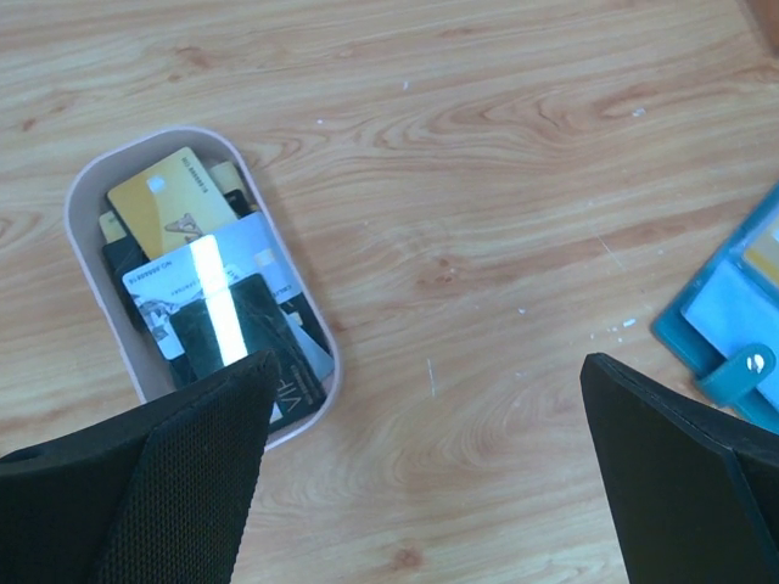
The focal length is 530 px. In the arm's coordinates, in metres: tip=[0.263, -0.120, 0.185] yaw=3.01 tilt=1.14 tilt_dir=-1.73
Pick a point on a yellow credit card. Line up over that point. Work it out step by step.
Yellow credit card: pixel (169, 203)
Where the gripper would land: (412, 404)
Offset right in the picture ≈ -0.146 m
Offset up in the picture ≈ 0.109 m
Picture right, in the arm's axes = (cos(yaw), sin(yaw)) = (cos(3.01), sin(3.01)) = (-0.991, 0.131)
Picture up, in the arm's axes = (-sin(yaw), cos(yaw)) = (-0.131, -0.991)
Move = offset right · picture right + offset up · picture up = -0.146 · (-0.991, 0.131) + 0.109 · (-0.131, -0.991) = (0.130, -0.127) m
Goal = tip + move = (0.263, -0.120) + (0.130, -0.127) = (0.393, -0.247) m
Distance to move = √(0.130² + (-0.127)²) = 0.182 m
Lined up before the move (within 0.02 m)? 0.182 ≥ 0.02, so no
